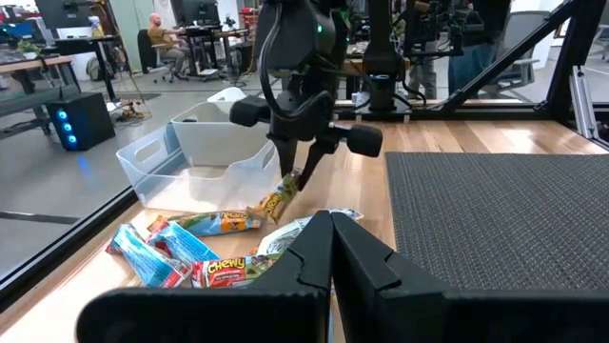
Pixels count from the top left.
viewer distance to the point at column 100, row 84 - 3.82 m
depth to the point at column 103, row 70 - 3.42 m
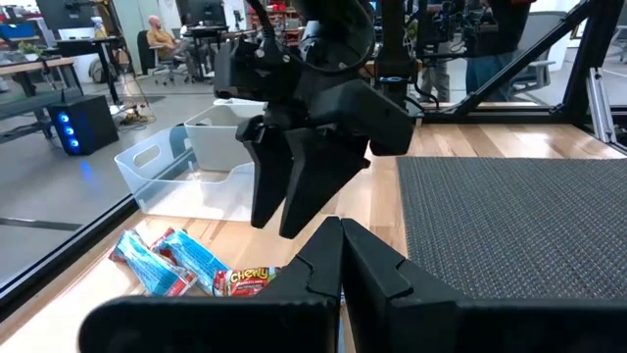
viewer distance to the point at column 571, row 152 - 0.54 m
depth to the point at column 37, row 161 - 3.13 m
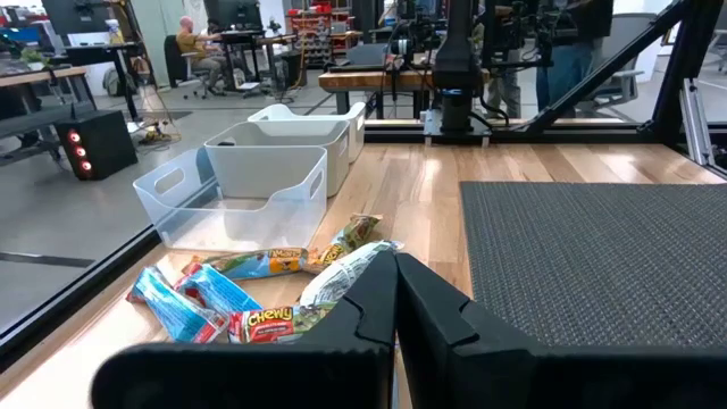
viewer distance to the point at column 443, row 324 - 0.06 m
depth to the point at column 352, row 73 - 1.73 m
